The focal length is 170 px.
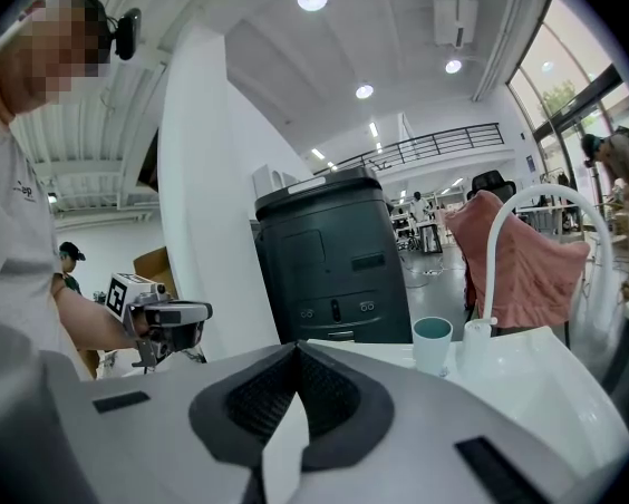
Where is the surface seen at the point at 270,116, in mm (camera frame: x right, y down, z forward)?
(-1191, -3920, 4020)

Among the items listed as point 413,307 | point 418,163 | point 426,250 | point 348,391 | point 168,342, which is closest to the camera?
point 348,391

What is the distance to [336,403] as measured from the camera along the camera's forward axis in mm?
67

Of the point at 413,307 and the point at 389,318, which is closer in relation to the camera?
the point at 389,318

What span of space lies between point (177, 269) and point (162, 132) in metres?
0.584

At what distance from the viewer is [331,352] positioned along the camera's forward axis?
3.62 inches

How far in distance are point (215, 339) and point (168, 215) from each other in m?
0.456

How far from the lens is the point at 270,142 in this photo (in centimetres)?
246.7

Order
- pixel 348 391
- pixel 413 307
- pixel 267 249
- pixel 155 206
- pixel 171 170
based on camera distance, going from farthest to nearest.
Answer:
pixel 155 206 → pixel 413 307 → pixel 267 249 → pixel 171 170 → pixel 348 391

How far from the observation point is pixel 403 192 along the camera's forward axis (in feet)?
17.942

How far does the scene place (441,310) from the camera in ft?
5.341

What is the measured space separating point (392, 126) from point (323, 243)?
621.8 cm

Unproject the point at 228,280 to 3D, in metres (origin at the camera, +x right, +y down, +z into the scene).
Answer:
(-0.276, 0.091, 0.495)

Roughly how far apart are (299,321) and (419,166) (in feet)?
18.816

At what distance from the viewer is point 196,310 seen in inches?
8.04

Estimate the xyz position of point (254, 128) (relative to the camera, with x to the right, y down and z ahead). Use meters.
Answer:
(-0.881, -1.910, 2.176)

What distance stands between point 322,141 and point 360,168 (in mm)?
5760

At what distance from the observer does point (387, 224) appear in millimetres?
600

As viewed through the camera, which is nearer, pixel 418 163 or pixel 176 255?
pixel 176 255

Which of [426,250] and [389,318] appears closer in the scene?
[389,318]

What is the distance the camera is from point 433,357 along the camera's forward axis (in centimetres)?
26.7

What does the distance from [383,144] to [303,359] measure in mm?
6828

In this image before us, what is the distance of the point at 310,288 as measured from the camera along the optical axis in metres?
0.625
